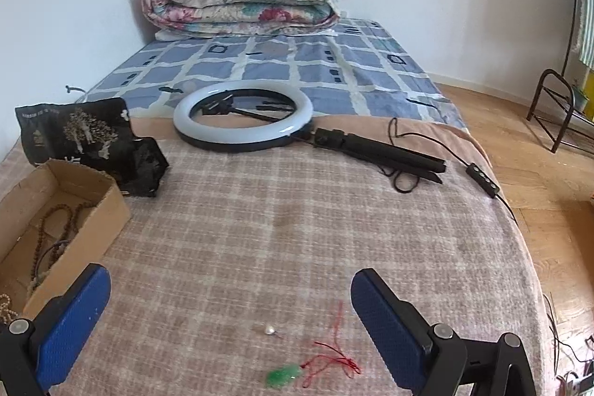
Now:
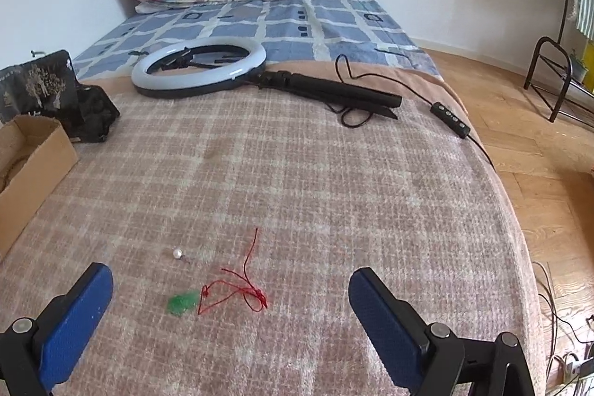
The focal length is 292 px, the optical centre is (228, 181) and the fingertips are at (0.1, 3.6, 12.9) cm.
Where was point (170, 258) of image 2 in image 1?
[261, 334]
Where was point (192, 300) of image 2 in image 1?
[290, 374]
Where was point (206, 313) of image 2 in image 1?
[305, 384]
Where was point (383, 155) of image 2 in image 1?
[433, 222]
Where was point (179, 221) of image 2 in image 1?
[263, 296]
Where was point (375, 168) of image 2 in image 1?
[429, 236]
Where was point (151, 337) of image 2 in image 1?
out of view
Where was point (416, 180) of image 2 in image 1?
[461, 245]
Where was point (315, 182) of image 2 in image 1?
[382, 253]
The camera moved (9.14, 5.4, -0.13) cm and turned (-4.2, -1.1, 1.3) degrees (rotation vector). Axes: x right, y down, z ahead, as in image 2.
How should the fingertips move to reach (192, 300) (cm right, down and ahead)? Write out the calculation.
Same point in image 1: (290, 374)
Lens distortion: too large to triangulate
Depth by eye ≈ 22.2 cm
Right of the camera ≈ -2.9 cm
Down from the camera ≈ 9.6 cm
From the fingertips = (right, down, depth) - fingertips = (-2.9, 9.6, 22.2) - (0.1, 3.6, 12.9) = (-3.0, 6.0, 9.3) cm
Would the fingertips close on that exact spot? no
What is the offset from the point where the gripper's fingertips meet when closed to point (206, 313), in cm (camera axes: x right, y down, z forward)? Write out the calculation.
Same point in image 1: (305, 384)
Lens distortion: too large to triangulate
Depth by eye ≈ 21.6 cm
Right of the camera ≈ -1.7 cm
Down from the camera ≈ 10.5 cm
From the fingertips = (right, down, depth) - fingertips = (-1.7, 10.5, 21.6) - (0.1, 3.6, 12.9) = (-1.8, 6.9, 8.7) cm
Would the fingertips close on that exact spot? no
